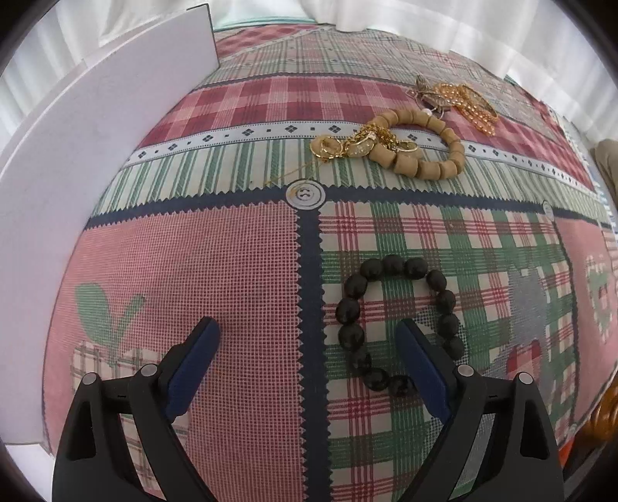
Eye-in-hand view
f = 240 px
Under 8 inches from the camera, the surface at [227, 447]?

yes

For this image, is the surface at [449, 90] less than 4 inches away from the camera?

no

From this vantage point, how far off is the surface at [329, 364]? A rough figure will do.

~4 inches

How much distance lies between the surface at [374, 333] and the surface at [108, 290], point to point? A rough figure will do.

~6 inches

